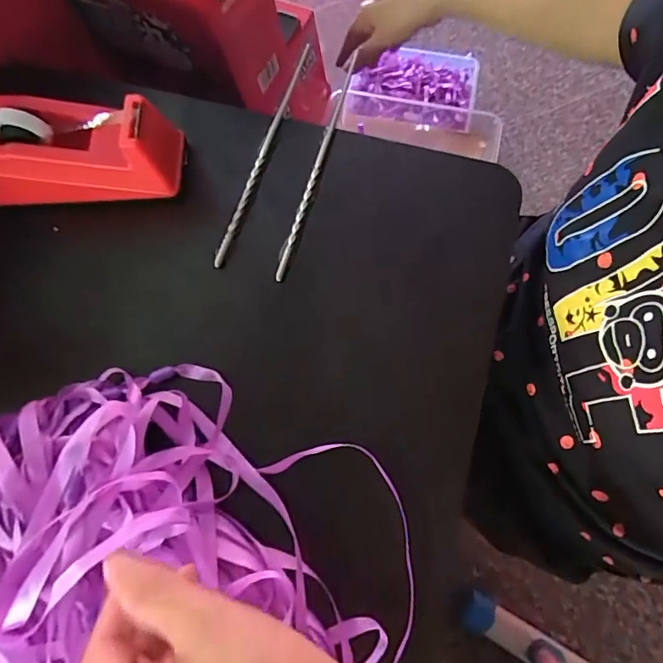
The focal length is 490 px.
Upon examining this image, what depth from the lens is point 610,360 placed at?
25.5cm

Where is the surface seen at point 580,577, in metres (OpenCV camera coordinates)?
(0.240, 0.231, 0.472)

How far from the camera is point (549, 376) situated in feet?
1.327

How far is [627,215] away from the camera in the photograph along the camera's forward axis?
0.250 m

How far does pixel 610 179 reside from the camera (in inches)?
10.26

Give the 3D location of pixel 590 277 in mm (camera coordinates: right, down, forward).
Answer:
(156, -33, 274)

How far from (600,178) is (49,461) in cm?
38.1

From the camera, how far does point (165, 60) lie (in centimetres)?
56.2

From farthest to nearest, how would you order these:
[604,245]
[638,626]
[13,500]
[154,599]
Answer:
[638,626] → [13,500] → [604,245] → [154,599]

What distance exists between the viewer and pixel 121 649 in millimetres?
241

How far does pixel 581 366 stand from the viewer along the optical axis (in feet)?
0.918

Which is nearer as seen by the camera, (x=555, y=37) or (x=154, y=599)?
(x=154, y=599)

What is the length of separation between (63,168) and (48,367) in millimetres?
249

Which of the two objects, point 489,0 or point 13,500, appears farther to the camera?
point 489,0

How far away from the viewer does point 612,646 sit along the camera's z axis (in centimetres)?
97.4

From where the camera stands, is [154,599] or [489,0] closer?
[154,599]

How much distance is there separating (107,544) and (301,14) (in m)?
0.698

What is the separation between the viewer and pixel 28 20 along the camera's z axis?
0.570m

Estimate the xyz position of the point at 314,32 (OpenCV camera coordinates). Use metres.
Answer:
(-0.024, -0.454, 0.701)

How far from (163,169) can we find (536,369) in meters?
0.345

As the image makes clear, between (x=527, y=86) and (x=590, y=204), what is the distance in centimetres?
127.6

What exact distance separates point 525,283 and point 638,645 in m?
0.959

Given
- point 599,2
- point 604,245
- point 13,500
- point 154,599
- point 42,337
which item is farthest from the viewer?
point 42,337
